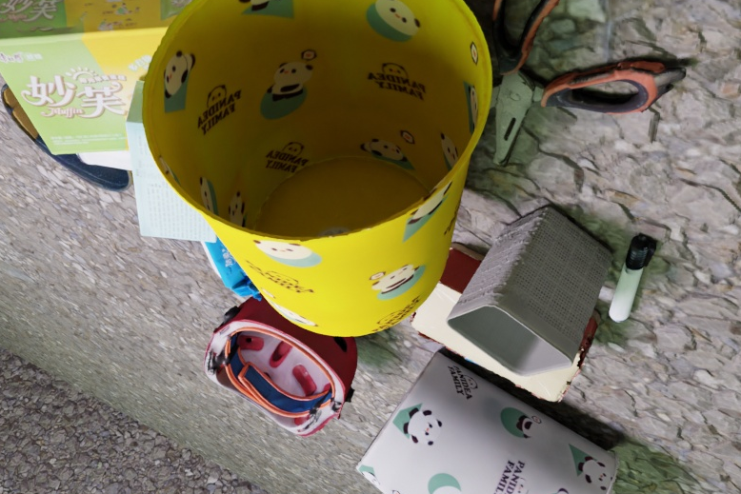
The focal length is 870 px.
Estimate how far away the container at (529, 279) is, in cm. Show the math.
Opposite edges: (583, 227), (494, 359)
Real span ≈ 13.8 cm
Span in pixels = √((583 - 494)² + (359 - 227)²) = 159 px
Distance = focal length · real span / span in pixels = 870 · 13.8 / 159 = 75.5 cm
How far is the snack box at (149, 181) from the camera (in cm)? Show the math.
Opposite edges: (136, 81), (212, 242)
Real span ≈ 16.0 cm
Span in pixels = √((212 - 136)² + (242 - 81)²) = 178 px
Distance = focal length · real span / span in pixels = 870 · 16.0 / 178 = 78.2 cm
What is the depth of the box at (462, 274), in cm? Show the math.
Opposite edges: (435, 286), (581, 364)
Real span ≈ 16.4 cm
Span in pixels = √((581 - 435)² + (364 - 286)²) = 166 px
Distance = focal length · real span / span in pixels = 870 · 16.4 / 166 = 86.0 cm
